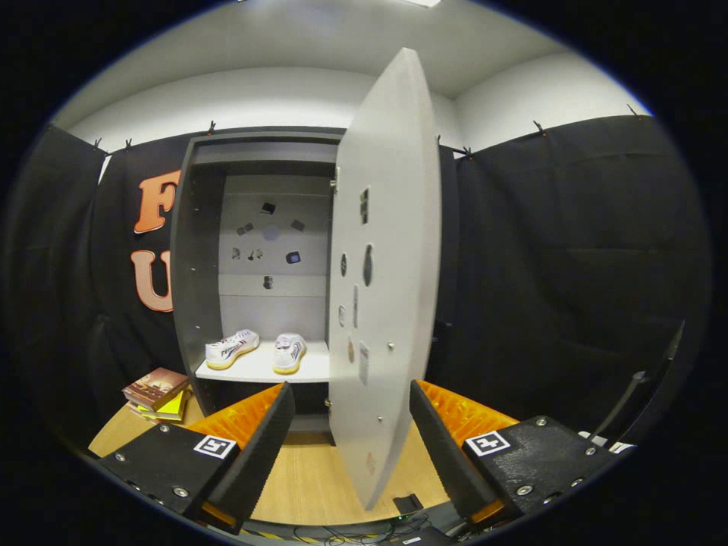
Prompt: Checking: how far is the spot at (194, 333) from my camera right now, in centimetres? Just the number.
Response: 46.6

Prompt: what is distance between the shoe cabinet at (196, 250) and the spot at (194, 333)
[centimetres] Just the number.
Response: 22.7

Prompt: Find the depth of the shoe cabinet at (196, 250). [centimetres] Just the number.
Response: 50.1

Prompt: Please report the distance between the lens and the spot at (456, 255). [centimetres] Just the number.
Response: 118.4

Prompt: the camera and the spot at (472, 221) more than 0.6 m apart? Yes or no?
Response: Yes

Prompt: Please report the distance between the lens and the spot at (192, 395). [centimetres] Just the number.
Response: 64.3

